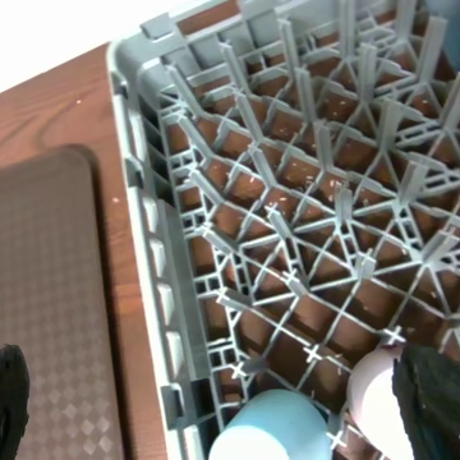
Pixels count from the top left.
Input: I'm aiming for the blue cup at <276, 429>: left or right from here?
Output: Right.
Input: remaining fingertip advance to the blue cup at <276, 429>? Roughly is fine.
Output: Roughly 120 millimeters.
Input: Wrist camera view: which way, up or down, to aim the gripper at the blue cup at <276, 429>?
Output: Down.
